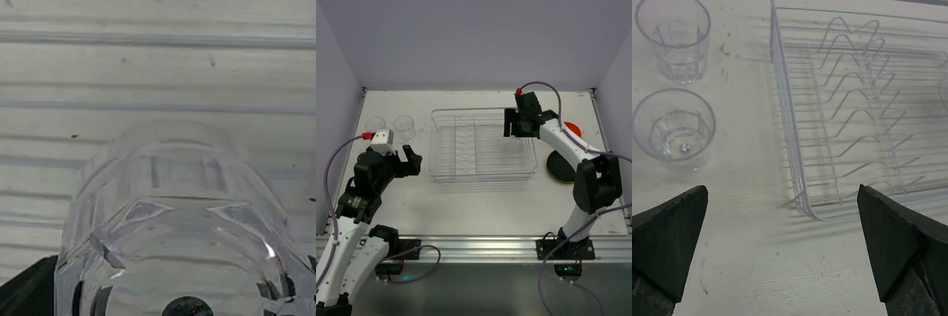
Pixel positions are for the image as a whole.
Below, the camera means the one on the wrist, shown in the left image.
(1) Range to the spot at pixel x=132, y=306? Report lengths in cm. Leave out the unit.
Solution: 12.3
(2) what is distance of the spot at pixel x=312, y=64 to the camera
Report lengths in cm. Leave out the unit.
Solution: 24.1
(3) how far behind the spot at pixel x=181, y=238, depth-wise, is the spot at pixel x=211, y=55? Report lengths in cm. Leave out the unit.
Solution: 12.9
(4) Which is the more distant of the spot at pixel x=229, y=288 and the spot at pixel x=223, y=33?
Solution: spot at pixel x=223, y=33
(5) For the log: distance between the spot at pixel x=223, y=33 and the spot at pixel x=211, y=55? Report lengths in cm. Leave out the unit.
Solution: 1.2
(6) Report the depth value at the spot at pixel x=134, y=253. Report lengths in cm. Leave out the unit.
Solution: 12.1
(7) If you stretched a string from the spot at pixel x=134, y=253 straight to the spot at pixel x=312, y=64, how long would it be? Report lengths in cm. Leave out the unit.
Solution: 15.8
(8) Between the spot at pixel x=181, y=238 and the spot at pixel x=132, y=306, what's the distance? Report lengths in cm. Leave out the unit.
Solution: 2.1
